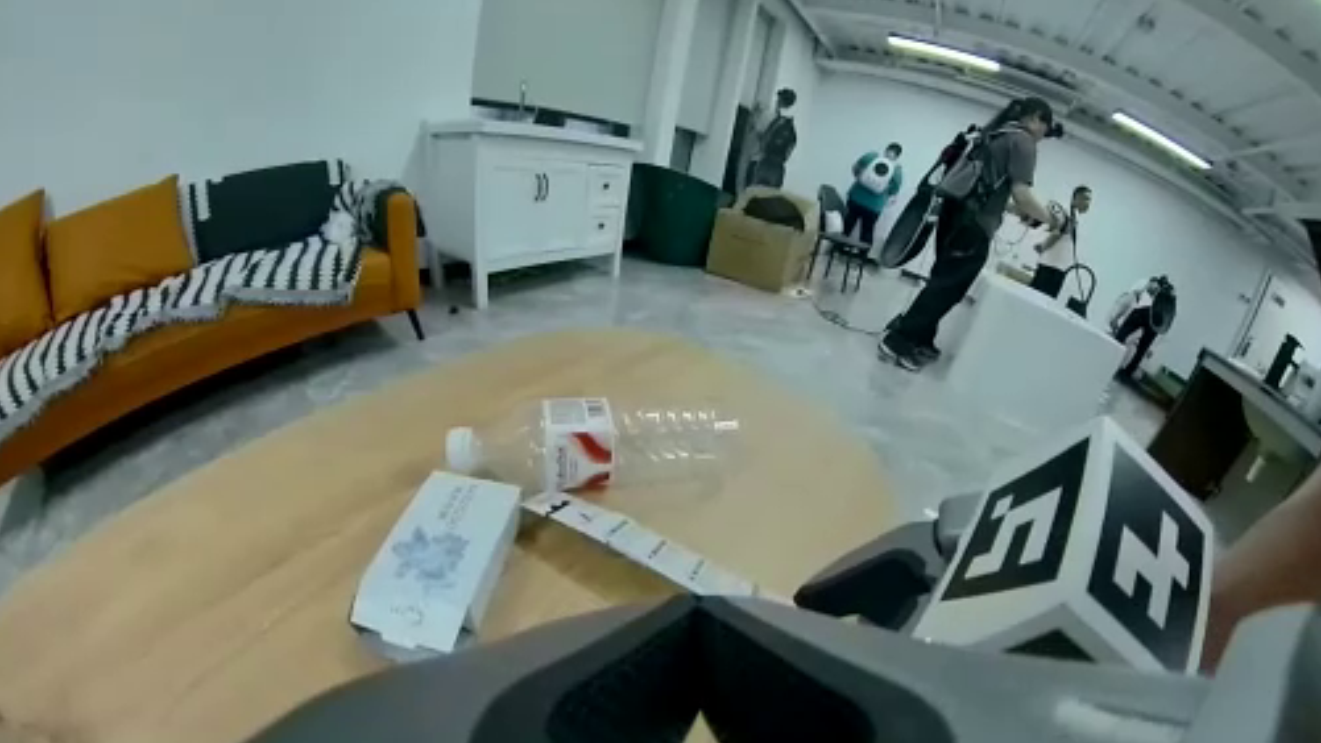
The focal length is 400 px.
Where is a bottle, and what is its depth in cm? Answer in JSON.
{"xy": [549, 443], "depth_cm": 26.5}
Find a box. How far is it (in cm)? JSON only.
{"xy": [428, 586], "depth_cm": 17.8}
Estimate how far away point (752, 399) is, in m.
0.475
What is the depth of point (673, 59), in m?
2.441
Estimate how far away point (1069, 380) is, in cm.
146.1
